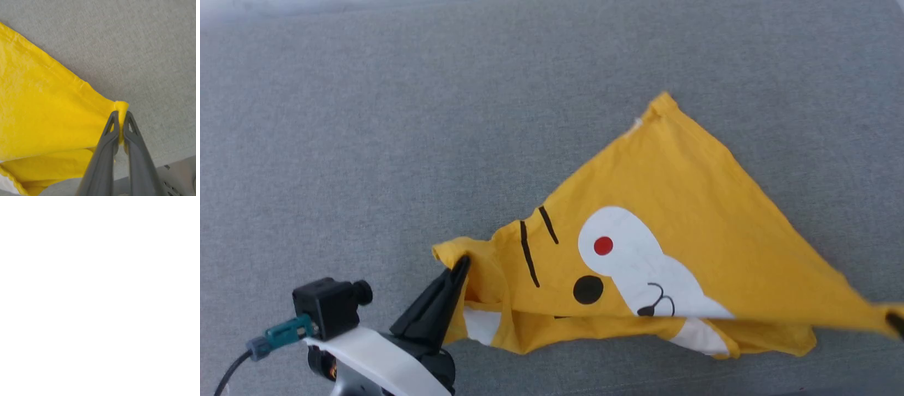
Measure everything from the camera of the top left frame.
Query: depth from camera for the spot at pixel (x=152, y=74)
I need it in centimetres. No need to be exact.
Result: Its depth is about 14cm.
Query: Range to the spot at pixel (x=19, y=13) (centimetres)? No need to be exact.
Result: I'd say 21cm.
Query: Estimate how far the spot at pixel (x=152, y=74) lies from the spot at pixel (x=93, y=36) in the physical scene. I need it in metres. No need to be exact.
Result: They're about 0.08m apart.
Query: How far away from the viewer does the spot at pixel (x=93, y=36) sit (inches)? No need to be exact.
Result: I'd say 6in.
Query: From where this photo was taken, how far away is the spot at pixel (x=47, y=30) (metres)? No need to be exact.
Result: 0.19m, roughly.
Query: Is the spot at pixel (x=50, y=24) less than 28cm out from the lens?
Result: Yes
